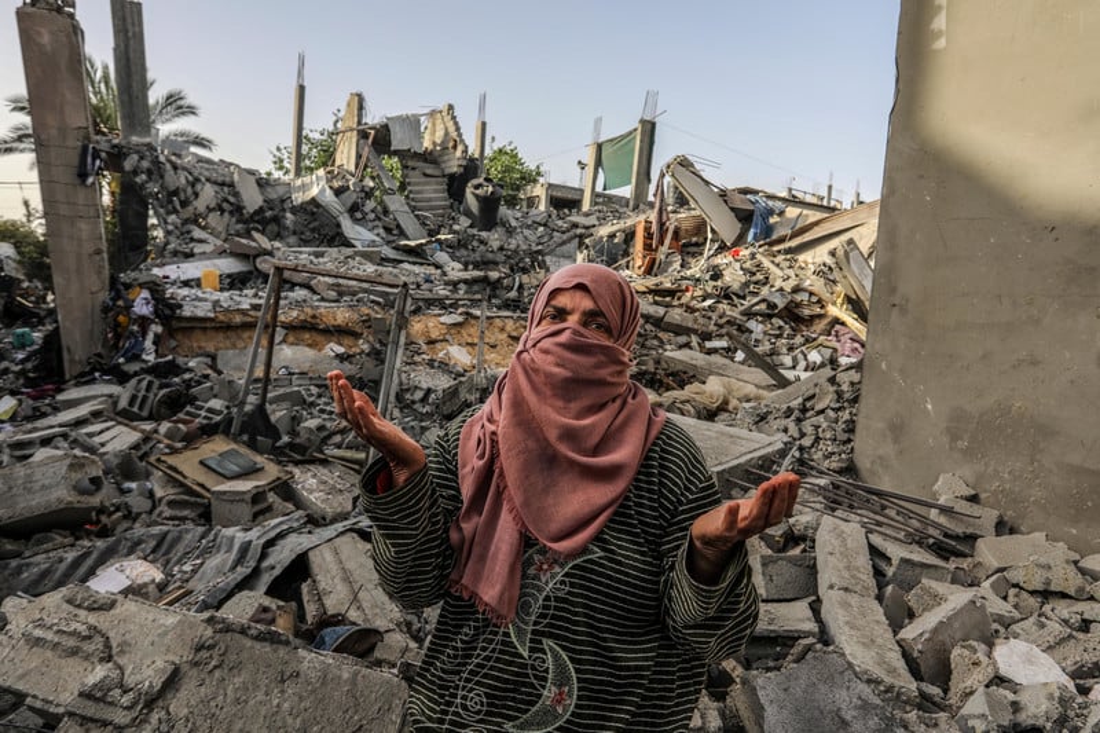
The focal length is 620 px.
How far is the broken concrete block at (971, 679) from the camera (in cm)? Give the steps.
Edge pixels: (960, 643), (960, 708)
Physical size: about 24.2 cm
Apparent size = 708 - 643 = 65 px
Distance from the camera = focal length * physical size / apparent size = 620 * 24.2 / 65 = 230.8 cm
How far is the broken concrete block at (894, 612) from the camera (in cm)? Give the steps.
Edge pixels: (887, 585), (902, 628)
Physical size: about 20.8 cm
Apparent size = sqrt((902 - 887)^2 + (628 - 585)^2) = 46 px
Distance from the camera = focal length * physical size / apparent size = 620 * 20.8 / 46 = 280.3 cm
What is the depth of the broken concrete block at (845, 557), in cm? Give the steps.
Edge pixels: (823, 516), (823, 598)
Physical size: about 40.0 cm
Apparent size = 598 - 516 = 82 px
Distance from the camera = focal length * physical size / apparent size = 620 * 40.0 / 82 = 302.4 cm
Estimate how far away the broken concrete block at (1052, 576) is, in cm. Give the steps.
Edge pixels: (1006, 572), (1088, 582)
Physical size: about 38.4 cm
Apparent size = sqrt((1088 - 1006)^2 + (582 - 572)^2) = 83 px
Distance from the camera = focal length * physical size / apparent size = 620 * 38.4 / 83 = 286.8 cm
